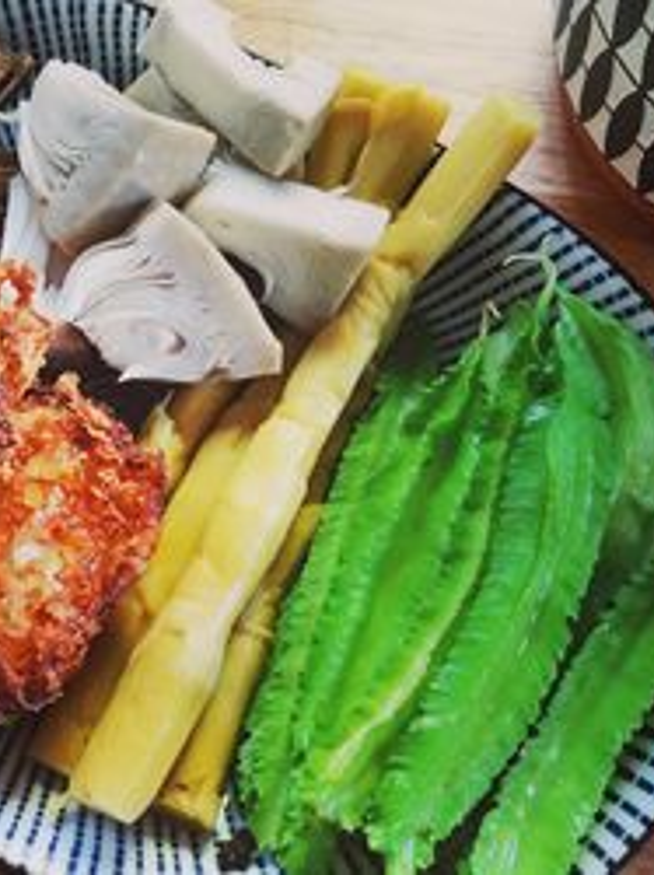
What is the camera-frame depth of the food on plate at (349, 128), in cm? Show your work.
Edges: (367, 71), (320, 187)
Real span parallel to the image plane ≈ 2.8 cm
Span in the image = √((367 - 320)² + (187 - 71)²) = 125 px
Focal length ≈ 1150 px
Depth = focal length · real span / span in the image = 1150 · 2.8 / 125 = 25.8 cm
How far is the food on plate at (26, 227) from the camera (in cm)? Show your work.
Edges: (14, 176), (42, 288)
Real span parallel to the image plane ≈ 2.5 cm
Span in the image = √((42 - 14)² + (288 - 176)²) = 115 px
Depth = focal length · real span / span in the image = 1150 · 2.5 / 115 = 25.0 cm
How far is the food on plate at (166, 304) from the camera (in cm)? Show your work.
Edges: (142, 218), (274, 374)
Real span parallel to the image plane ≈ 4.3 cm
Span in the image = √((274 - 142)² + (374 - 218)²) = 204 px
Depth = focal length · real span / span in the image = 1150 · 4.3 / 204 = 24.2 cm
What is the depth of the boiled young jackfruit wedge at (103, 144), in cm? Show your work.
Edges: (19, 108), (186, 193)
Real span parallel to the image plane ≈ 3.9 cm
Span in the image = √((186 - 19)² + (193 - 108)²) = 187 px
Depth = focal length · real span / span in the image = 1150 · 3.9 / 187 = 24.0 cm
